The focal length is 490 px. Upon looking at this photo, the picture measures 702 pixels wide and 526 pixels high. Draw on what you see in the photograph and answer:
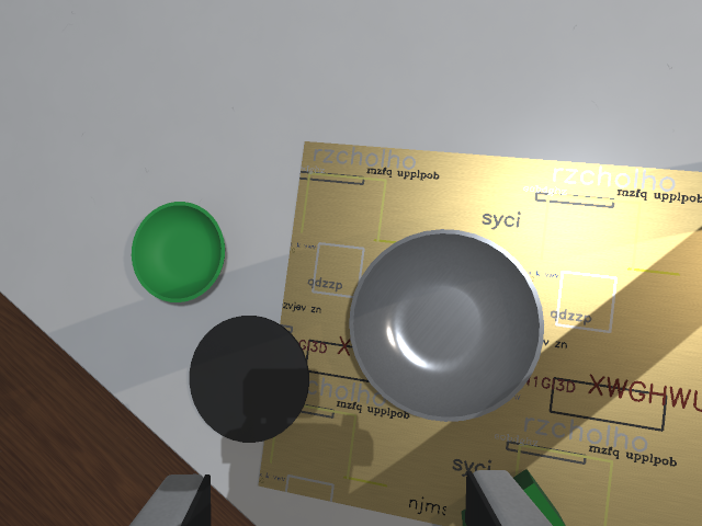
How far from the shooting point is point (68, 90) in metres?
0.439

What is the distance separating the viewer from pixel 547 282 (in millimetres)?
357

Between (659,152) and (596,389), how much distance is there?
17.4 cm

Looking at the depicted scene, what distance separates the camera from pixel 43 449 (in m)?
1.152

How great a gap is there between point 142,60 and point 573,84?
13.94 inches

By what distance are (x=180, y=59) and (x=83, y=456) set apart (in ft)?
3.454

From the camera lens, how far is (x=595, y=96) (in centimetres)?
36.0

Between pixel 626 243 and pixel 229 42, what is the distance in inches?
13.77

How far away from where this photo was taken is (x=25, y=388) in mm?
1170

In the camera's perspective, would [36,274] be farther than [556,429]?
Yes

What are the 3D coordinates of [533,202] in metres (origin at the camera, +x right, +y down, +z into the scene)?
(0.134, -0.045, 0.362)

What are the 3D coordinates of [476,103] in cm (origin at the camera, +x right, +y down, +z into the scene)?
(9.6, -12.1, 37.5)

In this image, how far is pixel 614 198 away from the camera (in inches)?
13.87

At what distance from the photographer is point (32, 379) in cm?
116.9

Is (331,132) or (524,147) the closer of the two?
(524,147)

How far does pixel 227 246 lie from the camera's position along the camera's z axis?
40.4cm

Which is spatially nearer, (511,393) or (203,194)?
(511,393)

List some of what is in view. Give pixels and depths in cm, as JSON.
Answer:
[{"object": "bowl", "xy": [446, 324], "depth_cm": 36.4}, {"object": "coaster", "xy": [249, 378], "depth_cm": 38.8}]
